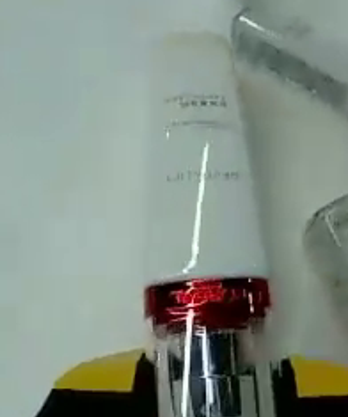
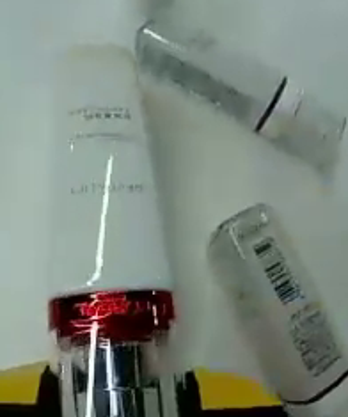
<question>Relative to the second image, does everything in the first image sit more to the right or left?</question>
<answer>right</answer>
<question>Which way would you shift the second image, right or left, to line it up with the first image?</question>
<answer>right</answer>
